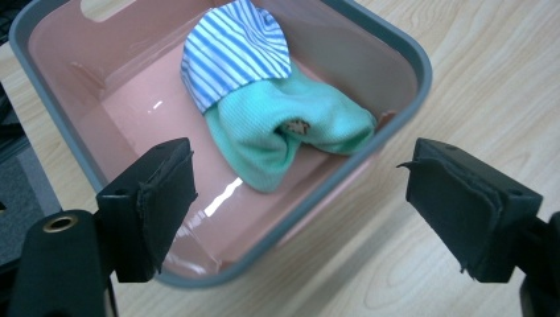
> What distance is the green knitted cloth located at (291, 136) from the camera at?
21.2 cm
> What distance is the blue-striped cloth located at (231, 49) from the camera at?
22.4 cm
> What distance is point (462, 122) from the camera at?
24.1 cm
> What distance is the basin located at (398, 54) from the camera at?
17.9 cm
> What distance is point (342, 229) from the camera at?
21.9 cm
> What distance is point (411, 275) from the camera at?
20.2 cm
